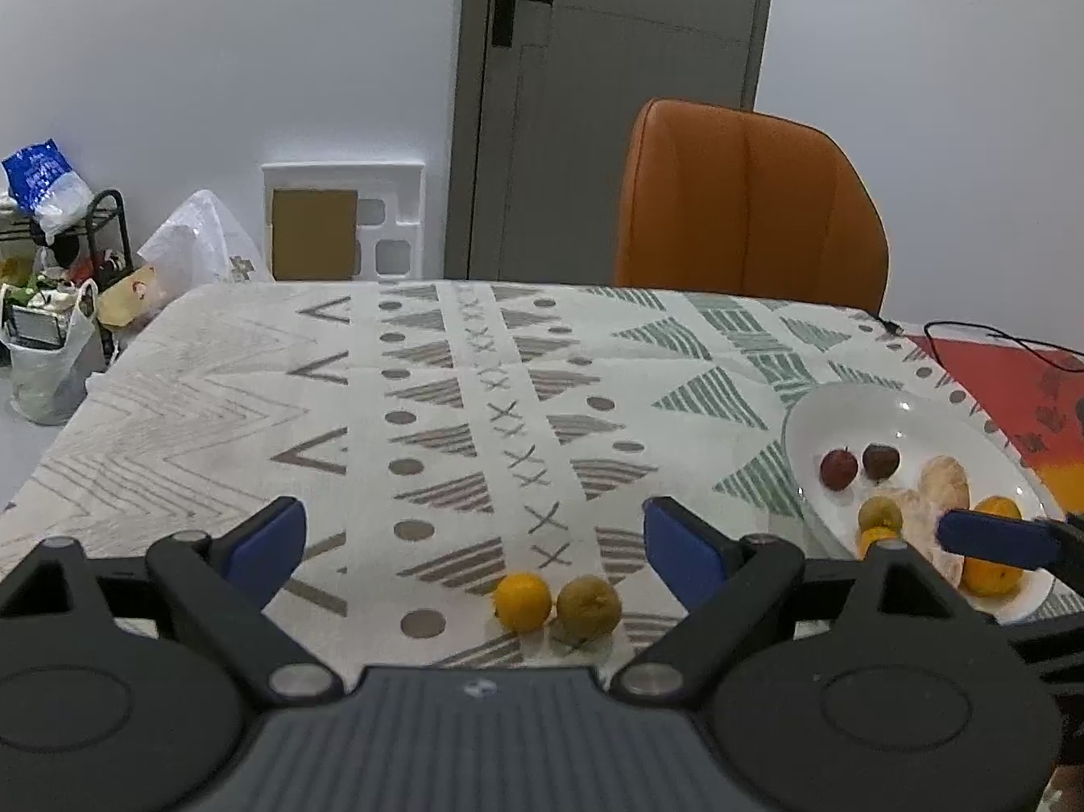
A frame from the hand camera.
Width across the small orange at [523, 599], please. Give it in centimetres. 2.4
Please give distance of the small orange at [523, 599] from the worktop at [403, 389]. Give it in centimetres. 17.6
Which would the camera see as farther away: the worktop at [403, 389] or the greenish fruit at [587, 607]? worktop
